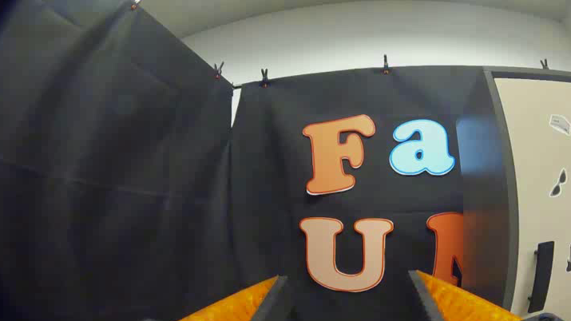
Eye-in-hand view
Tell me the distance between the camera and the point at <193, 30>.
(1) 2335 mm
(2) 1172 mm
1
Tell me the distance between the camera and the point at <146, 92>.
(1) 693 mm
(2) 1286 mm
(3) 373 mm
1
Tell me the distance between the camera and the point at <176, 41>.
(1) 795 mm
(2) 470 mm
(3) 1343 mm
1
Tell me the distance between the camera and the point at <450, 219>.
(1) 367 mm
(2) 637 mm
2
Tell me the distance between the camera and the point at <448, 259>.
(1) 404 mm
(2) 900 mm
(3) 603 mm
3
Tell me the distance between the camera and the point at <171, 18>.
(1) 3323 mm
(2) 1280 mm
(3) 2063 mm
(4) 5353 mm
3
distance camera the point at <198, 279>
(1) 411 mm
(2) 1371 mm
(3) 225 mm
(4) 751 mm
4
